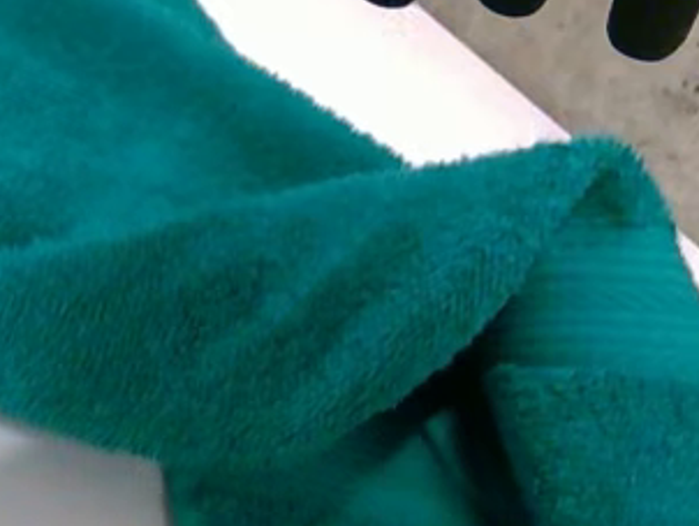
Estimate the distance between the camera and the green towel at column 188, row 286. Give it in millimeters. Number only.
233

I want to know how far the green towel at column 188, row 286 is from pixel column 167, row 24. Give it in millimeters. Number only.
145

Next: pixel column 123, row 487 or pixel column 86, row 66, which is closer to the camera?
pixel column 123, row 487

Depth reading at pixel column 410, row 369 (millimeters)? Number only.
233

How far into the scene is pixel column 172, row 100, counting from the camera (millimeters)? Number only.
329

How far is pixel column 494, row 276 to pixel column 410, row 369 (millimeters)? Number only.
32

